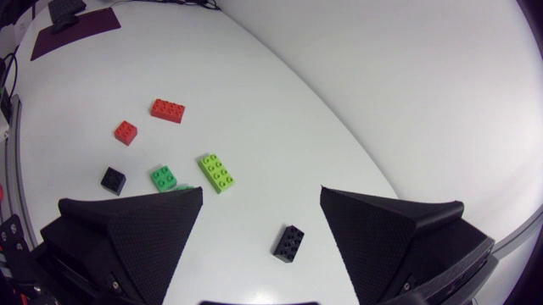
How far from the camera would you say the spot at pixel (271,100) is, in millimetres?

533 mm.

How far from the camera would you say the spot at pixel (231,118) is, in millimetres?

422 mm.

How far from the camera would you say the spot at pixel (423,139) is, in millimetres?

491 mm.

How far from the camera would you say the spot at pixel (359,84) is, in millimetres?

581 mm.

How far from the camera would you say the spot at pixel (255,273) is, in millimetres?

259 mm.

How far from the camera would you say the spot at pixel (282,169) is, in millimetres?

409 mm.

